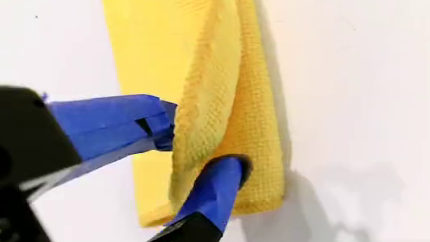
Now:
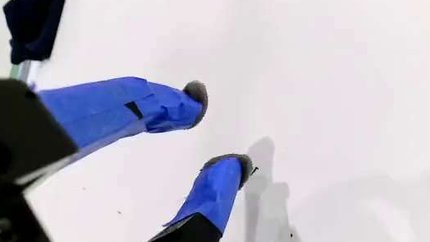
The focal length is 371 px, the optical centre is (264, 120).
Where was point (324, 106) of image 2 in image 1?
[416, 215]
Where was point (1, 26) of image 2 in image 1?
out of view
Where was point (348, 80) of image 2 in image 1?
out of view
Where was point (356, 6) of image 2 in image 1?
[410, 101]
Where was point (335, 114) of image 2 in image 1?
out of view
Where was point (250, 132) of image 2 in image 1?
out of view
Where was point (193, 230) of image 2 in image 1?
on the gripper
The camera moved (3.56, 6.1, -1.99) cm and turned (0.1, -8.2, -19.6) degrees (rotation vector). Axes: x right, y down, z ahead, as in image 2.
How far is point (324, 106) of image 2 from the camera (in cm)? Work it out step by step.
Same point in image 1: (416, 215)
Lens distortion: small
Corrected for the turn = (416, 215) rotated by (-0.1, 8.2, 19.6) degrees = (436, 280)
Parallax in y = 280 - 106 = 174 px
Pixels from centre = 280 - 120 = 160 px
Depth = (focal length * move down - pixels from centre * move ahead) / parallax = (371 * 6.1 - 160 * (-1.99)) / 174 = (2263.1 - (-318.4)) / 174 = 2581.5 / 174 = 14.8 cm
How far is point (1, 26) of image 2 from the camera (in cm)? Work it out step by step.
Same point in image 1: out of view, so can't triangulate
Estimated depth: about 61.0 cm
